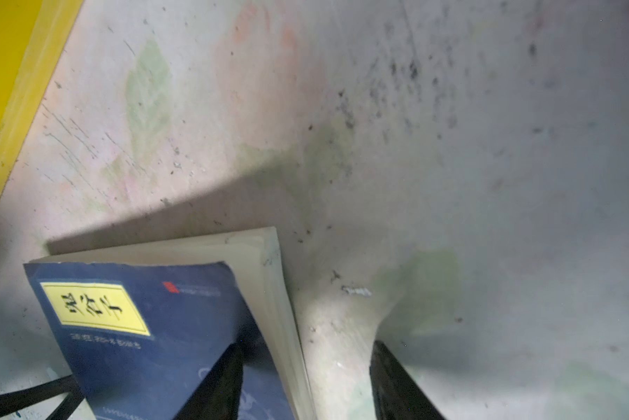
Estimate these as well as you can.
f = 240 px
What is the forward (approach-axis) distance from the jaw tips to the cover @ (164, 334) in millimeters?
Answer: 19 millimetres.
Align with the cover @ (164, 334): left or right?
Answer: Left.
